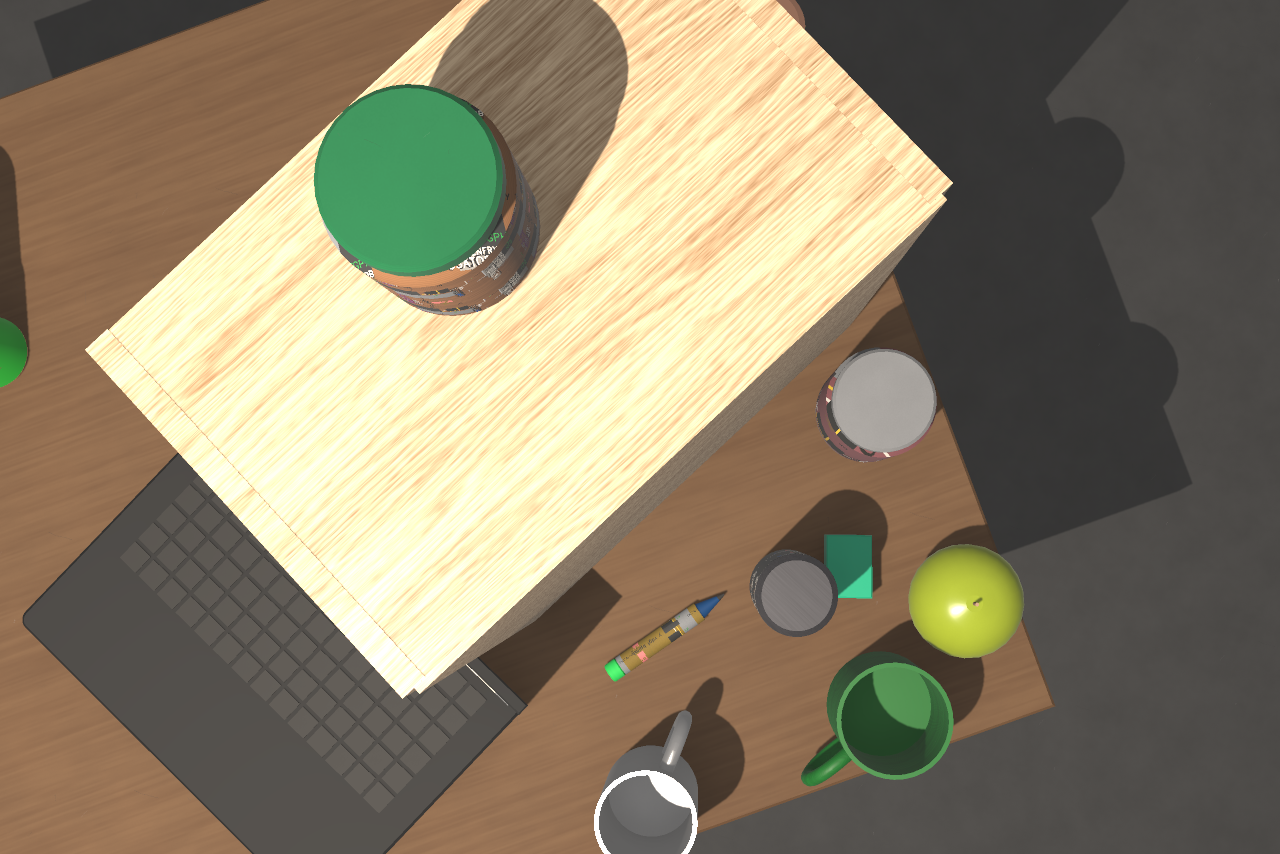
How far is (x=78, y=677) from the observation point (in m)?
1.17

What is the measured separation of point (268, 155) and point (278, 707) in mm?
403

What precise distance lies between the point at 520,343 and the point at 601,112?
10.7 centimetres

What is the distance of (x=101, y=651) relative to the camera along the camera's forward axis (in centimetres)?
117.2

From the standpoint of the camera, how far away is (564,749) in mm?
1167

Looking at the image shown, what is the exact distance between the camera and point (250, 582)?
1.17 m

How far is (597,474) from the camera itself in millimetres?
698

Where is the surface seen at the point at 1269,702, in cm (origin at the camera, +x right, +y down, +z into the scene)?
(72.5, 31.7, 187.2)

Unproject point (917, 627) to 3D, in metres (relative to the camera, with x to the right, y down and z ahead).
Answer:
(0.191, 0.138, 1.120)

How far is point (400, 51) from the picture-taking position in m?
1.20

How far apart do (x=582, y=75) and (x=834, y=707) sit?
54.2 centimetres

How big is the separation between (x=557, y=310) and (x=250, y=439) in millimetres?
145

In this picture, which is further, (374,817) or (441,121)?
(374,817)

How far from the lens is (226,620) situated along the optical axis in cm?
116.9

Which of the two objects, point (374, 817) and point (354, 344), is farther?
point (374, 817)

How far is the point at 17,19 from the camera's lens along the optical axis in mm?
1974

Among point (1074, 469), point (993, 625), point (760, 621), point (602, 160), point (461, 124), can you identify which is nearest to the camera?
point (461, 124)
